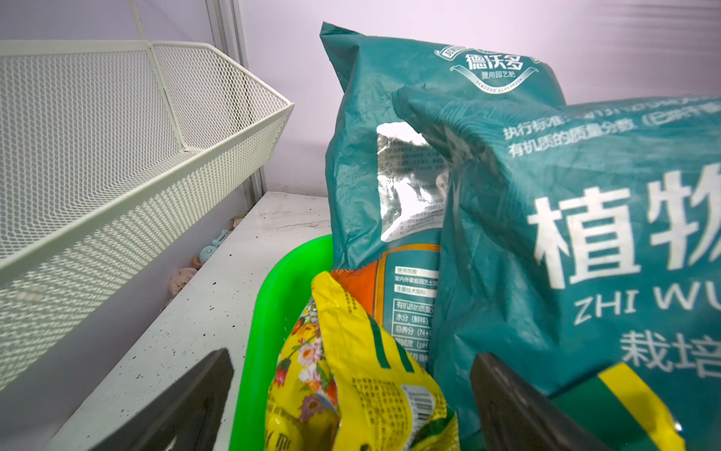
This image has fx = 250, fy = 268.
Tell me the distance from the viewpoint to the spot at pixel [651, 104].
8.5 cm
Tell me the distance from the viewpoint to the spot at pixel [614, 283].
8.4 cm
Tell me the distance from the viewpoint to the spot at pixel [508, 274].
9.7 cm
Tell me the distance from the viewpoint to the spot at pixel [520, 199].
8.7 cm
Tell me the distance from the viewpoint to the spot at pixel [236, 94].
25.0 cm
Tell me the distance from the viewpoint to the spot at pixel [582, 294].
8.6 cm
